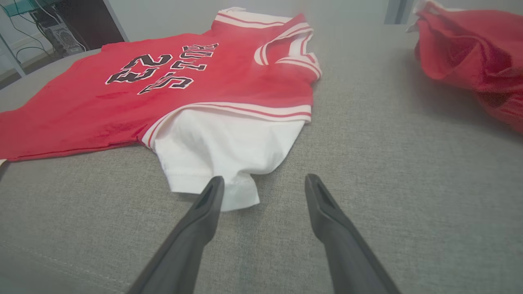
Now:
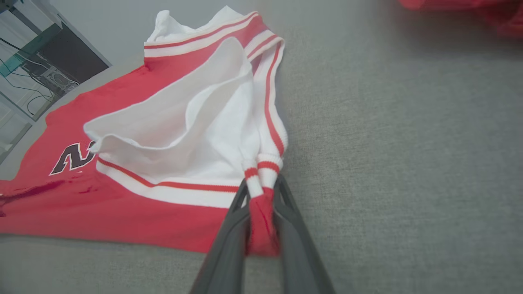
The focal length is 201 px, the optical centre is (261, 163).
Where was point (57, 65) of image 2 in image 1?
[71, 23]
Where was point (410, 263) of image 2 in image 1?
[405, 264]
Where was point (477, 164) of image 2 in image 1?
[462, 201]
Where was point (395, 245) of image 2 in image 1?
[396, 248]
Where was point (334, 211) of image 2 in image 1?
[350, 214]
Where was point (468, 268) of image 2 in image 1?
[448, 273]
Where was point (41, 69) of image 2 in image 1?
[50, 22]
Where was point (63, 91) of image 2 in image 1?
[64, 50]
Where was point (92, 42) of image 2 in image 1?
[117, 14]
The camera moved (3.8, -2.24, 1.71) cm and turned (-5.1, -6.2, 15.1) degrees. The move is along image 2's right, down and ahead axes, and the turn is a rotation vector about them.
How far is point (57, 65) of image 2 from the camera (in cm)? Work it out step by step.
In image 1: (71, 23)
Lens distortion: too large to triangulate
Depth: about 100.8 cm
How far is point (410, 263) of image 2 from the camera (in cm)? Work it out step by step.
In image 1: (405, 264)
Lens distortion: small
Without the rotation = (405, 264) rotated by (5.1, 6.2, -15.1) degrees = (456, 205)
Parallax in y = 205 - 263 = -58 px
Pixels from centre = 205 - 163 = 42 px
Depth = (focal length * move down - pixels from centre * move ahead) / parallax = (201 * (-2.24) - 42 * 1.71) / (-58) = (-450.24 - 71.82) / (-58) = -522.06 / (-58) = 9.0 cm
